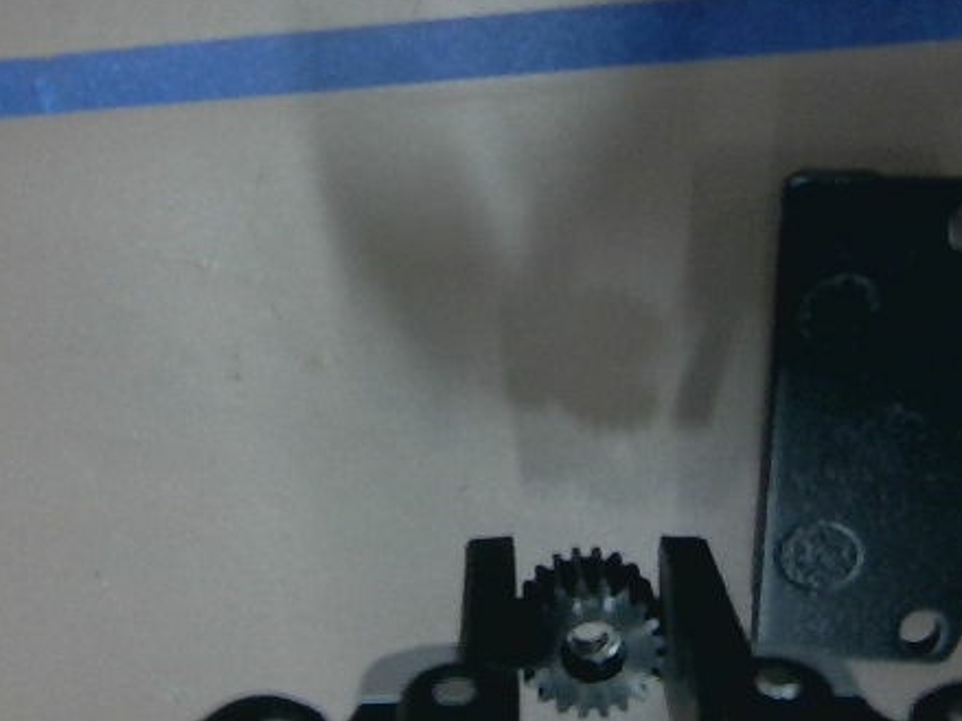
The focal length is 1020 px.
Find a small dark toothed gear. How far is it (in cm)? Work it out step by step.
Location: (597, 603)
Endpoints: (545, 633), (659, 630)
Size in the image = sqrt((659 - 545)^2 + (633 - 630)^2) = 114 px
Physical size: about 1.7 cm
Depth = focal length * physical size / size in the image = 1020 * 1.7 / 114 = 15.2 cm
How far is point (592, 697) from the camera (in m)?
0.15
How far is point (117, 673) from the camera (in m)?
0.21
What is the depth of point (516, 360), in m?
0.18
